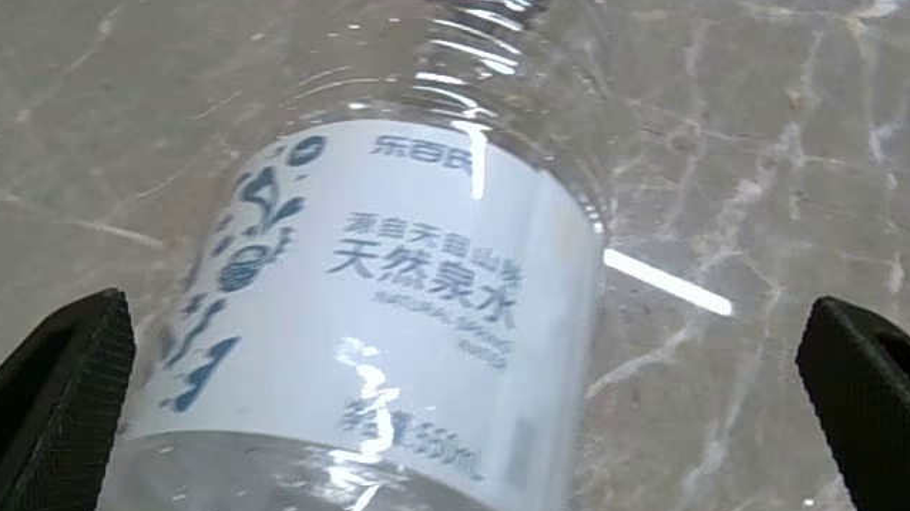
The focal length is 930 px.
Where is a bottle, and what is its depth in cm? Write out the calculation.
Pixel: (443, 215)
Edge pixels: (198, 255), (588, 345)
Size in the image = √((588 - 198)² + (345 - 255)²) = 400 px
Actual size ≈ 5.6 cm
Depth = focal length × actual size / size in the image = 930 × 5.6 / 400 = 13.0 cm
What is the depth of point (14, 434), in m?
0.090
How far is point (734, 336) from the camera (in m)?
0.196
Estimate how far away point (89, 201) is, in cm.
20.4
